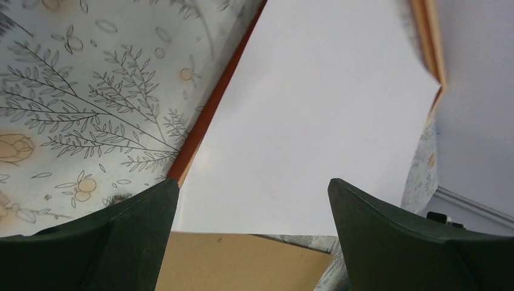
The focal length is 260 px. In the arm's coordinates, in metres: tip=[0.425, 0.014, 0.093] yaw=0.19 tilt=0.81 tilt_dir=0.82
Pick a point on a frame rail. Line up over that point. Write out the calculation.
Frame rail: pixel (209, 107)
Spot straight below the gripper: (199, 146)
Offset right in the picture ≈ 0.018 m
Offset up in the picture ≈ 0.023 m
Picture right, in the arm's axes = (cos(yaw), sin(yaw)) = (cos(0.19), sin(0.19)) = (0.982, 0.189)
Picture up, in the arm's axes = (-sin(yaw), cos(yaw)) = (-0.189, 0.982)
Move = offset right · picture right + offset up · picture up = 0.018 · (0.982, 0.189) + 0.023 · (-0.189, 0.982) = (0.013, 0.026) m
New position = tip + move = (0.425, 0.014) + (0.013, 0.026) = (0.438, 0.040) m
Distance to move = √(0.013² + 0.026²) = 0.029 m
Already lined up (within 0.02 m)? 0.029 ≥ 0.02, so no
